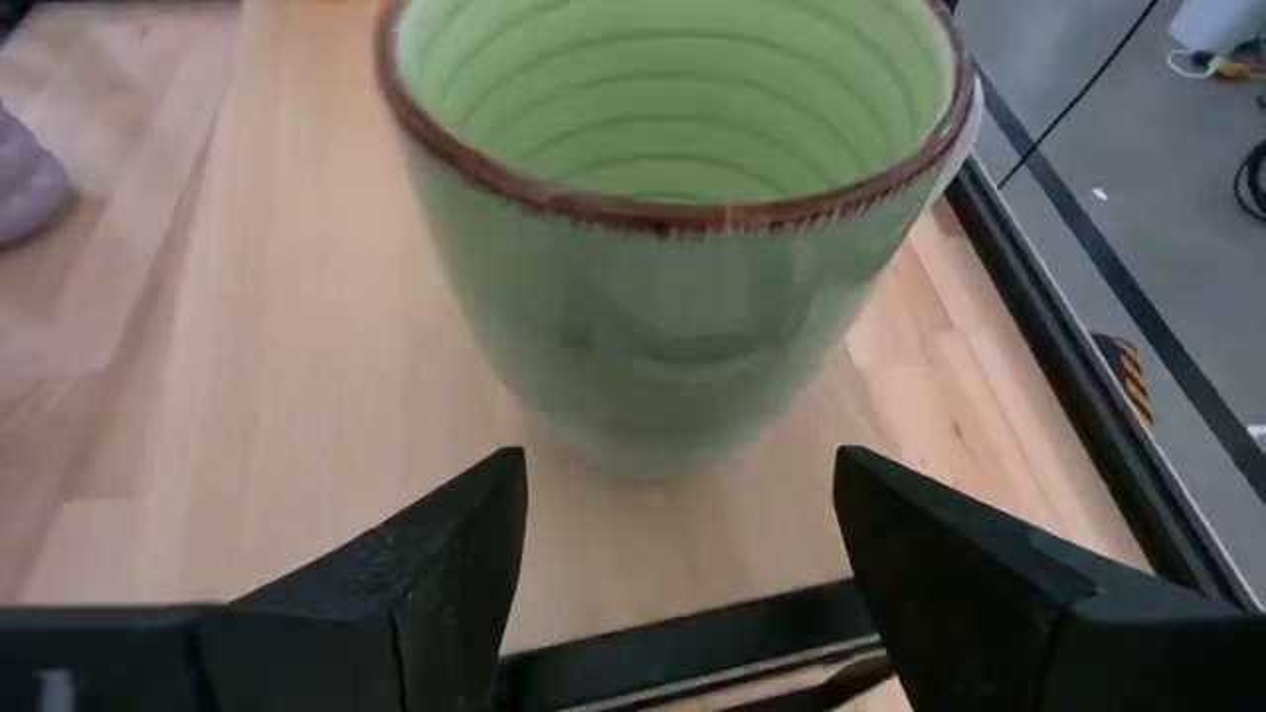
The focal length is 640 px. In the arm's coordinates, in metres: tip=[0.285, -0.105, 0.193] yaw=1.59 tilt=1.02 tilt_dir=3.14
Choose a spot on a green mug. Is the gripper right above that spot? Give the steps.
Green mug: pixel (683, 159)
Where the gripper would land: (637, 695)
Error right in the picture ≈ 0.001 m
Error up in the picture ≈ 0.071 m
Picture right, in the arm's axes = (cos(yaw), sin(yaw)) = (cos(1.59), sin(1.59)) = (-0.019, 1.000)
Picture up, in the arm's axes = (-sin(yaw), cos(yaw)) = (-1.000, -0.019)
Move = error right * picture right + error up * picture up = 0.001 * (-0.019, 1.000) + 0.071 * (-1.000, -0.019) = (-0.071, 0.000) m
Target = tip + move = (0.285, -0.105) + (-0.071, 0.000) = (0.214, -0.105) m
Length of the move = sqrt((-0.071)^2 + 0.000^2) = 0.071 m
Lined up (within 0.02 m)? 0.071 >= 0.02, so no
